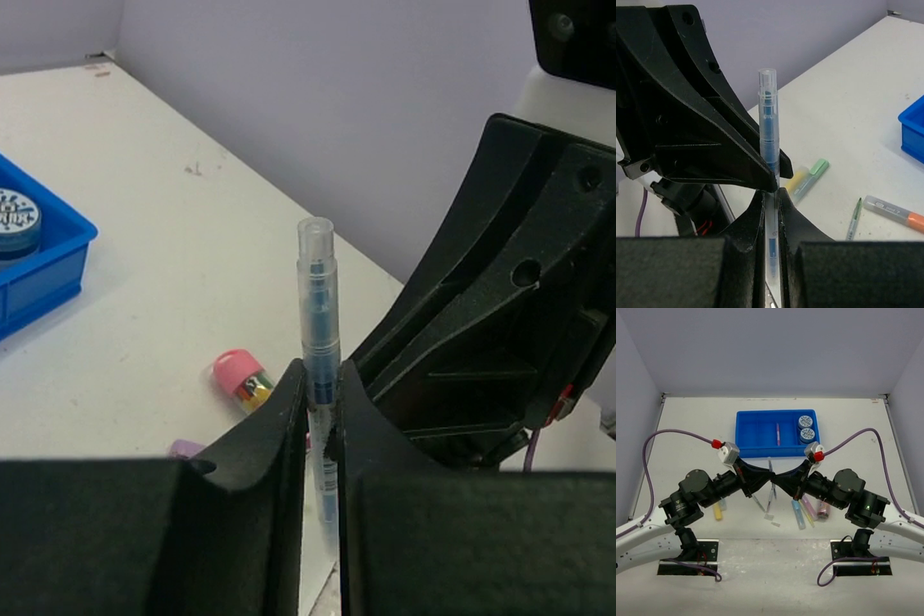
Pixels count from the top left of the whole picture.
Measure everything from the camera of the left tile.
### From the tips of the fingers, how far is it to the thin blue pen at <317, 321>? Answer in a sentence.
Measured at the fingertips, my distance to the thin blue pen at <317, 321> is 3.1 cm.

